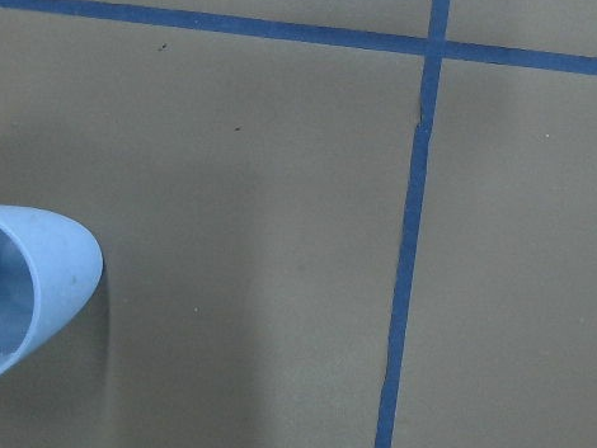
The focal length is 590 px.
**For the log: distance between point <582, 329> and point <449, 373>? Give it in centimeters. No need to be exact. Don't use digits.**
Eight centimetres

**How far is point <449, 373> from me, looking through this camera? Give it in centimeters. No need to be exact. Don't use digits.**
Thirty-six centimetres

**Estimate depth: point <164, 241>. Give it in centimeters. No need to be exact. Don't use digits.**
Thirty-six centimetres

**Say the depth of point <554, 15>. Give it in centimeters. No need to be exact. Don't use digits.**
Thirty-four centimetres

